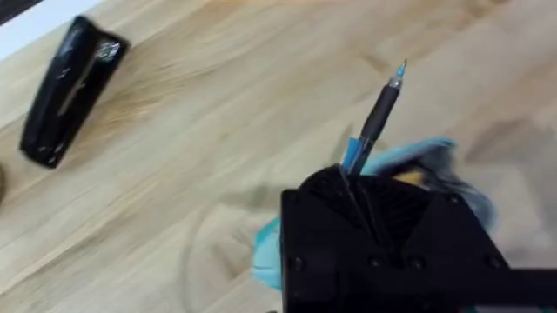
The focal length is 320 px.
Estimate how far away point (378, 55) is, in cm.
40.7
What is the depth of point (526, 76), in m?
0.393
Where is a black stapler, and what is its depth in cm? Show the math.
Location: (91, 51)
Endpoints: (31, 159), (102, 31)
Apparent size = √((102 − 31)² + (159 − 31)²) = 146 px
Physical size ≈ 17.0 cm
Depth = focal length × physical size ÷ apparent size = 320 × 17.0 ÷ 146 = 37.3 cm
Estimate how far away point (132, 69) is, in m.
0.416
